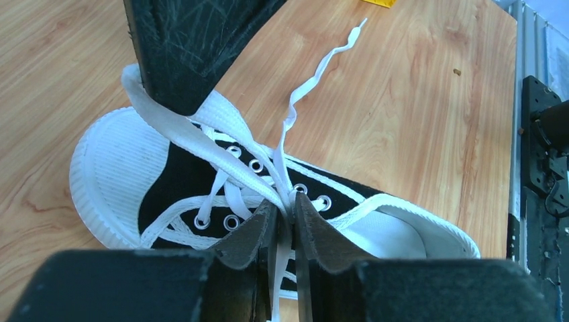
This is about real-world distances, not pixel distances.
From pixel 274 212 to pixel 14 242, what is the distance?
0.501 feet

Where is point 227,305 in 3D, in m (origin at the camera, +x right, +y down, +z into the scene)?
(-0.009, 0.022, 0.044)

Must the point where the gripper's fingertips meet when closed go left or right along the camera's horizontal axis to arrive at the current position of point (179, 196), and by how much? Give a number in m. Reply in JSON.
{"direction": "left", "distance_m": 0.059}

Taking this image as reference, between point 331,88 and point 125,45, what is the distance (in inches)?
7.09

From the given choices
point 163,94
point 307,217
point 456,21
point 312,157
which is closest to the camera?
point 163,94

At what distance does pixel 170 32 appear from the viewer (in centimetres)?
6.3

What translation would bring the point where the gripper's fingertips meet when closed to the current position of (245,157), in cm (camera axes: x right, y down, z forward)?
(-2.4, -2.1, 2.0)

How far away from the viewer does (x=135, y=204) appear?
15.1 cm

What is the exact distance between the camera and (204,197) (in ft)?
0.521

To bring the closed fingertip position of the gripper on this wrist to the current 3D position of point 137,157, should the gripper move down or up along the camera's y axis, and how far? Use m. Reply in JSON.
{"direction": "up", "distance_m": 0.021}

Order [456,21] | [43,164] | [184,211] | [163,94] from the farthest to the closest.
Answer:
1. [456,21]
2. [43,164]
3. [184,211]
4. [163,94]

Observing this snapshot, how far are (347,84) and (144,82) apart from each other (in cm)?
25.3

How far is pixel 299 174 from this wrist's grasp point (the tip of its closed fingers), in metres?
0.024

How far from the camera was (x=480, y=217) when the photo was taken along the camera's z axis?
30.2 centimetres

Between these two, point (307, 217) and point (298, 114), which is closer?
point (307, 217)

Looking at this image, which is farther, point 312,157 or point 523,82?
point 523,82

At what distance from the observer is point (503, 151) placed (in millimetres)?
358

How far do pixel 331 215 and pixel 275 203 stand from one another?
4.3 cm

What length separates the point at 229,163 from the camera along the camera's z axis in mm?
113

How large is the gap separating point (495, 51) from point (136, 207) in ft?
1.718

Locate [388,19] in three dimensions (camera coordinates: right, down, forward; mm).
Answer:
(123, -181, 361)

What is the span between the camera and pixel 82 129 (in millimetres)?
191

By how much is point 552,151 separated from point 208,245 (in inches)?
17.62

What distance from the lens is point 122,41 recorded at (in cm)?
22.1

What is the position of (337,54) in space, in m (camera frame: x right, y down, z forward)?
(0.051, -0.115, 0.305)

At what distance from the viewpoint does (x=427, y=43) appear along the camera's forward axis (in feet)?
1.235

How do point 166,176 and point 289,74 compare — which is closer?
point 166,176
